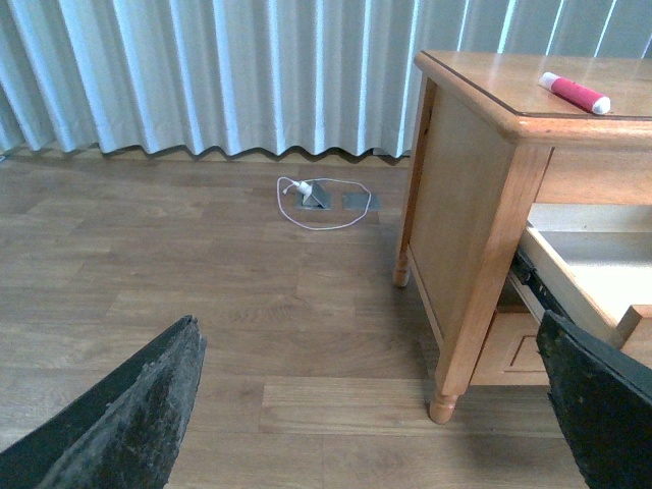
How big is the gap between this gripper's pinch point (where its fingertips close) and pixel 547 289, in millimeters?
377

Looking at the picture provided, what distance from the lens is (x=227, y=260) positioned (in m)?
1.034

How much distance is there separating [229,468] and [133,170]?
3.867ft

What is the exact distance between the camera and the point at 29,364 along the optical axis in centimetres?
74.6

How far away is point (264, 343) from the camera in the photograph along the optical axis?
0.812 metres

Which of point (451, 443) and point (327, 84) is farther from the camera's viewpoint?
point (327, 84)

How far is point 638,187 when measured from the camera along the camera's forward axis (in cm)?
41.6

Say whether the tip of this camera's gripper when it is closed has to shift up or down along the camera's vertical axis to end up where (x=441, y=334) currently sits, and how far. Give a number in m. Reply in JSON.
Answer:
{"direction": "down", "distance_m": 0.114}

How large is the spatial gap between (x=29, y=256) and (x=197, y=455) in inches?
29.14

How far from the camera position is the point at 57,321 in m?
0.838

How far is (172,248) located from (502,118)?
2.951 ft

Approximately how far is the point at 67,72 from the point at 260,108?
64.5 centimetres

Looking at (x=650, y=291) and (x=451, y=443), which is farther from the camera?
(x=451, y=443)

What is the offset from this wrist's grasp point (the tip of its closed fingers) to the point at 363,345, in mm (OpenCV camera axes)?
(66, 171, 714)

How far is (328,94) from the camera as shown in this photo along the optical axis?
4.742 feet

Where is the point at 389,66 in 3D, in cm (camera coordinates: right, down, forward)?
(22.1, -63.5, 140.1)

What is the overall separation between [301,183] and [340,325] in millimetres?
622

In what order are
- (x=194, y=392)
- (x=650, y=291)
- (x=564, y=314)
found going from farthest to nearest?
(x=650, y=291), (x=564, y=314), (x=194, y=392)

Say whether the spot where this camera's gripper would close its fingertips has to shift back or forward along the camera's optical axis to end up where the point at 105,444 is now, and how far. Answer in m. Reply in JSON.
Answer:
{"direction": "back", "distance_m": 0.036}

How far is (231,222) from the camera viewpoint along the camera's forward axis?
1.185 metres

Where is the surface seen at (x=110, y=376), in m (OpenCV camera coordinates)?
(-0.040, 0.023, 0.075)

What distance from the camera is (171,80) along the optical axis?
1.386m

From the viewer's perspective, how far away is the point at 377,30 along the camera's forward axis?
133.7cm

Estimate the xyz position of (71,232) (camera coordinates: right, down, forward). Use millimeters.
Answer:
(-694, -47, 1101)

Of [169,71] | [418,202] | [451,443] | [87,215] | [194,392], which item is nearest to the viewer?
[194,392]

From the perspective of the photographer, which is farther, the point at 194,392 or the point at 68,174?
the point at 68,174

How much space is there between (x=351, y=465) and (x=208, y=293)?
495 millimetres
